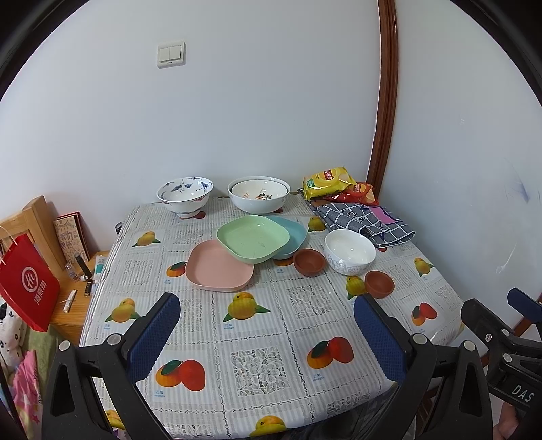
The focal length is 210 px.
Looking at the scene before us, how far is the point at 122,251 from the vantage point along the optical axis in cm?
45.8

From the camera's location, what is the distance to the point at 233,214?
0.631 meters

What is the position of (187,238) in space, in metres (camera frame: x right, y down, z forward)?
(-0.209, 0.008, 0.515)

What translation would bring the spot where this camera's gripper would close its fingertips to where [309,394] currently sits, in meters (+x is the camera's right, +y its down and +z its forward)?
(0.061, 0.199, 0.107)

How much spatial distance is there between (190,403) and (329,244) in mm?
420

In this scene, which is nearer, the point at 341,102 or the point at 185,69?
the point at 185,69

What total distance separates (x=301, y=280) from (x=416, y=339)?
1.212 ft

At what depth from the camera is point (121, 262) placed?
1.401 feet

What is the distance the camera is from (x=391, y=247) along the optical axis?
1.727 ft

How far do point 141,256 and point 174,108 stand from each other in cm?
46.5

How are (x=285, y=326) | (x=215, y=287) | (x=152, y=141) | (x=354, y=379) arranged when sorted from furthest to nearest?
(x=152, y=141) → (x=215, y=287) → (x=285, y=326) → (x=354, y=379)

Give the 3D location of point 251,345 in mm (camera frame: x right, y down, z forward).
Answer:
(-26, 178, 306)

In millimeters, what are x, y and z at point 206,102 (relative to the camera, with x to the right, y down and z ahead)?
(-195, -423, 545)

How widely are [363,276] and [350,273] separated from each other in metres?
0.058

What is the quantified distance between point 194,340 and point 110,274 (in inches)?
11.17

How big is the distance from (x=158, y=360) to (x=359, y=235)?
0.497 m

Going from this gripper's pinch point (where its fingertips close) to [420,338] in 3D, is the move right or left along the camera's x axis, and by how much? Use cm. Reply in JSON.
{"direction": "right", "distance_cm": 6.6}

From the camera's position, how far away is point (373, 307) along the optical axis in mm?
92

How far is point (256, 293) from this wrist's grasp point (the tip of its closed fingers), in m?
0.277

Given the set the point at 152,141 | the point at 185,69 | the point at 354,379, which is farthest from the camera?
the point at 152,141

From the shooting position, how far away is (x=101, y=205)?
0.619 meters

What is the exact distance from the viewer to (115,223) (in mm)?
676

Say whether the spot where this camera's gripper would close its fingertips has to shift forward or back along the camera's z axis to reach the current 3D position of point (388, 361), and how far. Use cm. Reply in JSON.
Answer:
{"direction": "back", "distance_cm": 6.4}

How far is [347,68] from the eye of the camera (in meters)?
0.546

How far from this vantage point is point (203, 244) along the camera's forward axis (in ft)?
1.539

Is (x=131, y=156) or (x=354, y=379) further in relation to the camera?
(x=131, y=156)

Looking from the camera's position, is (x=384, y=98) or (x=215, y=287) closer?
(x=215, y=287)
